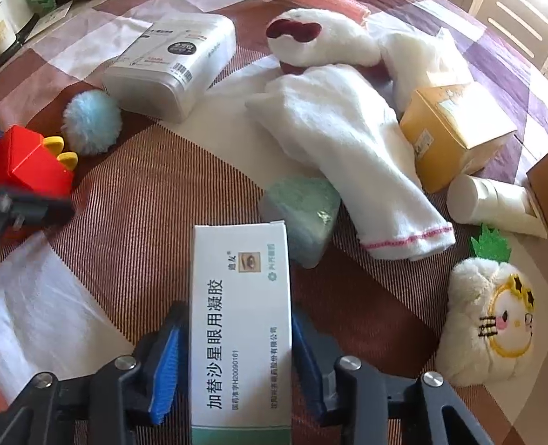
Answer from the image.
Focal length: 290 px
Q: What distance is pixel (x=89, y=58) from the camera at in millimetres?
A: I'd say 207mm.
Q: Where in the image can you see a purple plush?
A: This image doesn't seem to have a purple plush in it.
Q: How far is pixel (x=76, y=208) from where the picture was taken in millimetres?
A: Its depth is about 143mm.
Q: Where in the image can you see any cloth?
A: (x=158, y=199)
